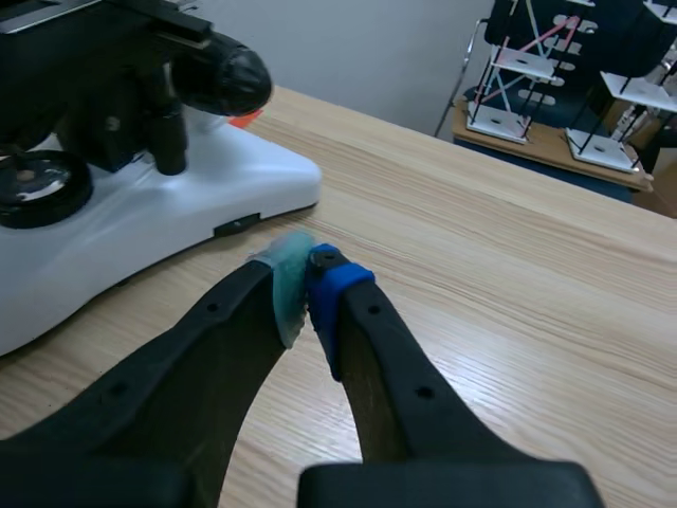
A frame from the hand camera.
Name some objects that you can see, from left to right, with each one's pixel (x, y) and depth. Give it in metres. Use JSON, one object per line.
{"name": "white microscope", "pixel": [119, 148], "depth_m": 0.286}
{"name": "white tiered rack", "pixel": [588, 147], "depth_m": 1.066}
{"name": "black chair", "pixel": [622, 37], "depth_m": 0.988}

